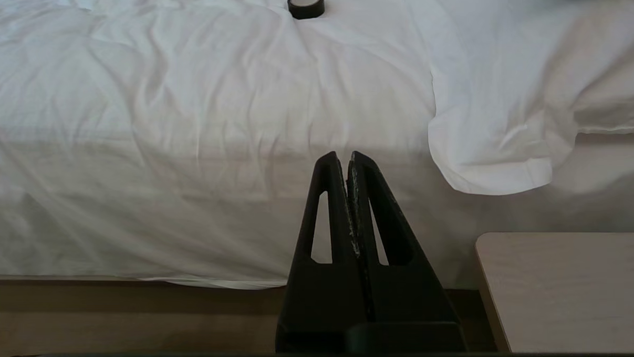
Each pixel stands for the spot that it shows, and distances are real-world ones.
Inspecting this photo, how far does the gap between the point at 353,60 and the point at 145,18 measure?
0.325 m

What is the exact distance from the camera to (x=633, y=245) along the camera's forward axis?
0.943ft

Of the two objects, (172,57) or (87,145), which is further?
(172,57)

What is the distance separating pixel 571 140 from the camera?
259mm

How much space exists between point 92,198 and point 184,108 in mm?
145

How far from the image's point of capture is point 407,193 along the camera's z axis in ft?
1.135

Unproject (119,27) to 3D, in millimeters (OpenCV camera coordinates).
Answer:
(-274, -210, 470)

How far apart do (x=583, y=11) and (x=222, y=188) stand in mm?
336

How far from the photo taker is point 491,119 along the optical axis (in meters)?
0.251

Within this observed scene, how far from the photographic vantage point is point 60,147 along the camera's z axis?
13.72 inches

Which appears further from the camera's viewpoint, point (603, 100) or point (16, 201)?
point (16, 201)

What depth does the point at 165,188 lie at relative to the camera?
356 mm

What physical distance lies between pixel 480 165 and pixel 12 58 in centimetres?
51.7

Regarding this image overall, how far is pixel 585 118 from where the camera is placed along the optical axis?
0.261 metres

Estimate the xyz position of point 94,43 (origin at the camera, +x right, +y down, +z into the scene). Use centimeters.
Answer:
(-28.4, -17.2, 43.3)

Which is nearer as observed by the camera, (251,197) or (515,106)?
(515,106)

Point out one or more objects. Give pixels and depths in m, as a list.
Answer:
- pale wooden table (563, 292): 0.261 m

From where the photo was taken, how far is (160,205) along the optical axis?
368mm
